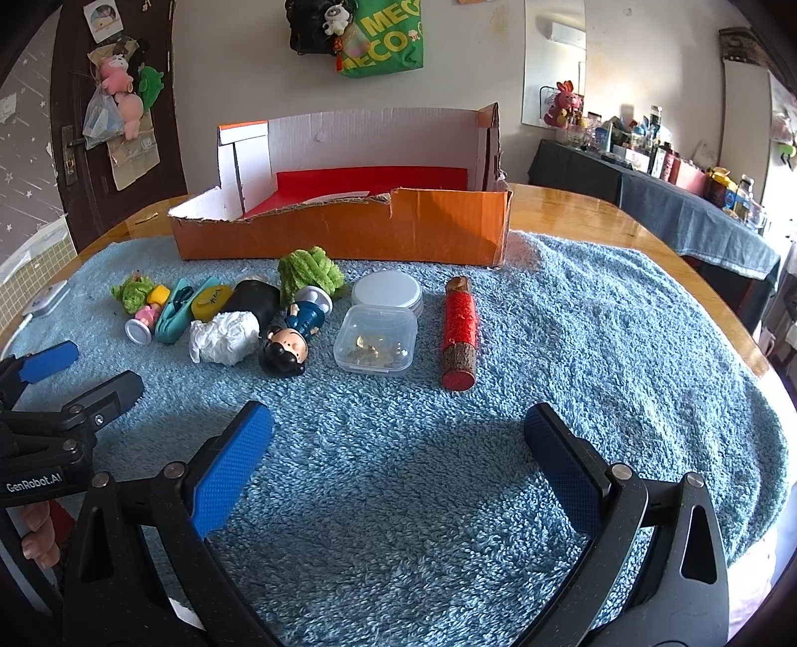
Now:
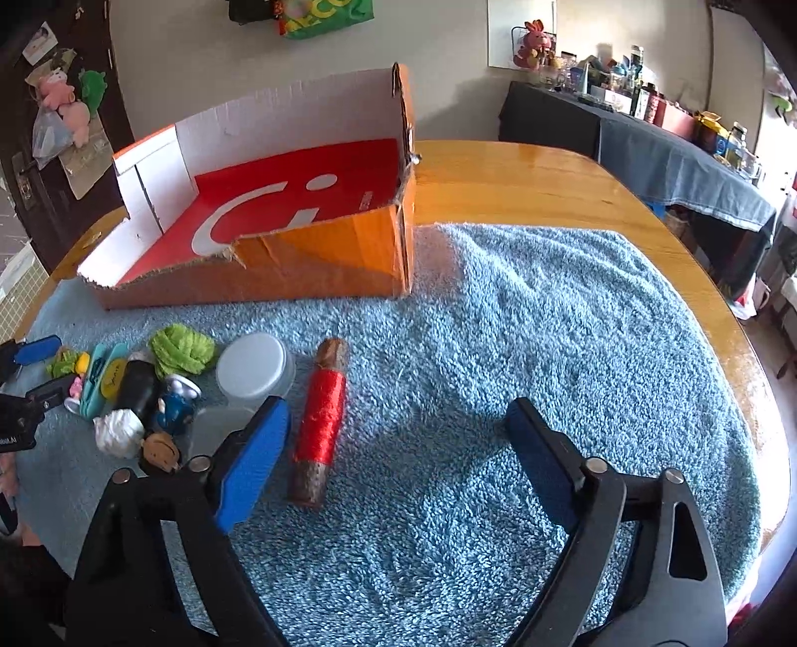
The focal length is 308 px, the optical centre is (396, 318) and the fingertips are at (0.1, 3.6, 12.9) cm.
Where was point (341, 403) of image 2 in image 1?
[476, 314]
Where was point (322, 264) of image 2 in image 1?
[449, 228]
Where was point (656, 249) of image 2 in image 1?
[671, 268]
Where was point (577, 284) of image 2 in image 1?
[615, 277]
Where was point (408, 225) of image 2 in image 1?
[510, 214]
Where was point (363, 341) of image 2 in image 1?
[475, 289]
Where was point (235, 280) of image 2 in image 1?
[352, 242]
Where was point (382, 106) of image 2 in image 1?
[463, 139]
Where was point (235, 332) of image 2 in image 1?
[358, 275]
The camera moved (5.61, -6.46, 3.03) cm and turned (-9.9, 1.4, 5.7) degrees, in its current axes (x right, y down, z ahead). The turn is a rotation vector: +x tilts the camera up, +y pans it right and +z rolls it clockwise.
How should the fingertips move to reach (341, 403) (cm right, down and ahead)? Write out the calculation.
Match in image 1: (476, 314)
Lens distortion: small
Corrected for the turn = (476, 314) rotated by (9.9, -1.4, -5.7) degrees = (466, 253)
Shift in y = 253 - 403 = -150 px
Pixels from centre = 253 - 318 = -65 px
Depth = (focal length * move down - pixels from centre * move ahead) / shift = (308 * (-6.46) - (-65) * 3.03) / (-150) = (-1989.68 - (-196.95)) / (-150) = -1792.73 / (-150) = 12.0 cm
Right of the camera = (x - centre x) * depth / focal length = (341 - 396) * 12.0 / 308 = -2.1 cm
Down from the camera = (y - centre y) * depth / focal length = (403 - 318) * 12.0 / 308 = 3.3 cm
From the fingertips = (right, down, depth) - fingertips = (-2.1, 3.3, 12.0) - (0.1, 3.6, 12.9) = (-2.2, -0.3, -0.9) cm
Would closing now pinch that exact spot? maybe
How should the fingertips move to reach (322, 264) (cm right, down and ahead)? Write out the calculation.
Match in image 1: (449, 228)
Lens distortion: small
Corrected for the turn = (449, 228) rotated by (9.9, -1.4, -5.7) degrees = (432, 162)
Shift in x = 432 - 322 = 110 px
Pixels from centre = 432 - 396 = 36 px
Depth = (focal length * move right - pixels from centre * move ahead) / shift = (308 * 5.61 - 36 * 3.03) / 110 = (1727.88 - 109.08) / 110 = 1618.8 / 110 = 14.7 cm
Right of the camera = (x - centre x) * depth / focal length = (322 - 396) * 14.7 / 308 = -3.5 cm
Down from the camera = (y - centre y) * depth / focal length = (264 - 318) * 14.7 / 308 = -2.6 cm
From the fingertips = (right, down, depth) - fingertips = (-3.5, -2.6, 14.7) - (0.1, 3.6, 12.9) = (-3.6, -6.2, 1.8) cm
Would closing now pinch that exact spot? no
